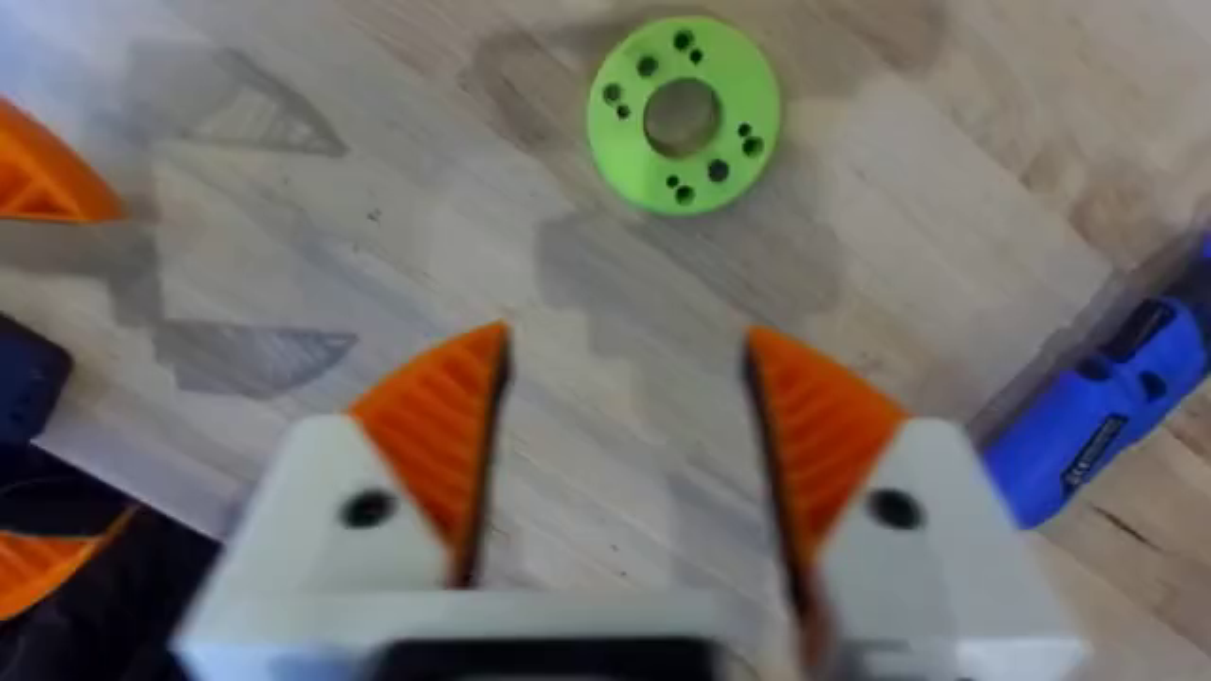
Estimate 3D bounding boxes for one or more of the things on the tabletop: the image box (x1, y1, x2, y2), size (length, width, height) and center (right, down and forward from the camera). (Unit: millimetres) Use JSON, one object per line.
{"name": "green plastic disc", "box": [587, 17, 781, 216], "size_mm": [86, 84, 21], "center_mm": [36, -104, 323]}

